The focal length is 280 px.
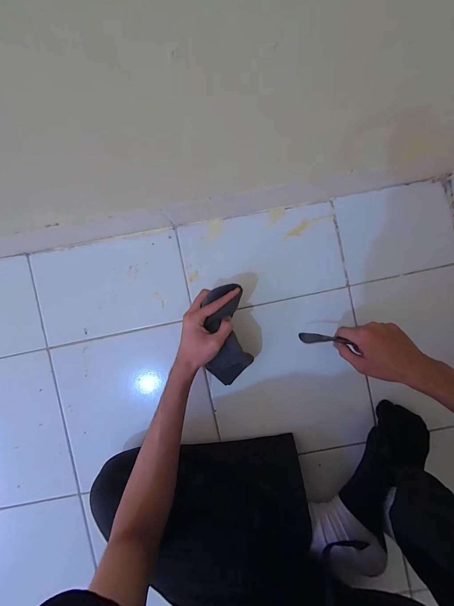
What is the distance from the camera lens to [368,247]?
525mm

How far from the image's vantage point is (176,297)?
21.32 inches

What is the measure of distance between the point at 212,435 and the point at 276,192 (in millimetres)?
476

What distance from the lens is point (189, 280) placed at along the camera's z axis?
0.538 metres

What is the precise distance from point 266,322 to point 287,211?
212mm

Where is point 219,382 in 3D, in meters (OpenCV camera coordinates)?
(-0.015, 0.153, 0.537)

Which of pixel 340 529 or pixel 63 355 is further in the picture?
pixel 63 355

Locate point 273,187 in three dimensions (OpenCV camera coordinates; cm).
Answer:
(8.6, -21.2, 52.2)

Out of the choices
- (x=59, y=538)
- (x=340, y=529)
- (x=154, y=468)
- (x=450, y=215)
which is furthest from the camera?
(x=59, y=538)

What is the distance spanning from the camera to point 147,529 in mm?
382

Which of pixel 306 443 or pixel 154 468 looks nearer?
pixel 154 468

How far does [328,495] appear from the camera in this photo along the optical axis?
0.487 metres

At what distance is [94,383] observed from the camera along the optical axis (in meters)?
0.555

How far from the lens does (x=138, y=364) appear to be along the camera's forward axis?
0.566m

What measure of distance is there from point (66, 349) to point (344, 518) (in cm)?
58.6

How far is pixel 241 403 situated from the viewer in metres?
0.536

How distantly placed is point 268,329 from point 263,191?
258mm

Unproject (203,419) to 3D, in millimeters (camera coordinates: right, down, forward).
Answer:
(-46, 226, 539)

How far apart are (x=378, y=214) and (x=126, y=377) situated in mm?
575

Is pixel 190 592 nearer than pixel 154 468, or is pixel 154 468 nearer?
pixel 154 468

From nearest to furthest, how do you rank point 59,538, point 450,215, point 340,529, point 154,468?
point 154,468
point 340,529
point 450,215
point 59,538

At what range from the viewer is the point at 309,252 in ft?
1.729

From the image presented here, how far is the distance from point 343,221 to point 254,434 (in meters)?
0.435
